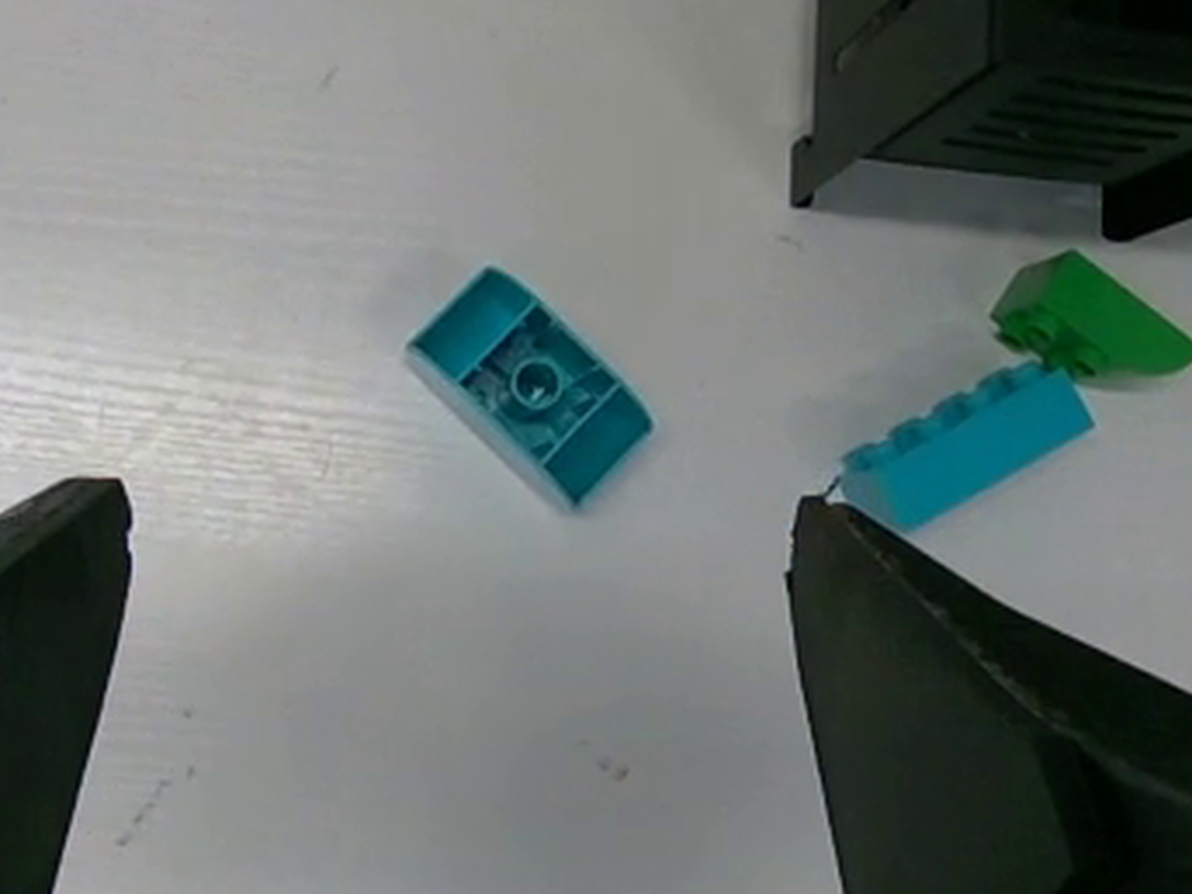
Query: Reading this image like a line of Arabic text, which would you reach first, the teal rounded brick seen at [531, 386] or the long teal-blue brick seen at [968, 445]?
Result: The long teal-blue brick
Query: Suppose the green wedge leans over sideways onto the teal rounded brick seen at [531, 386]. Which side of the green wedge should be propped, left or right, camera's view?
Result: Left
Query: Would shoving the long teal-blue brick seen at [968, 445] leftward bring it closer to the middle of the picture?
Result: Yes
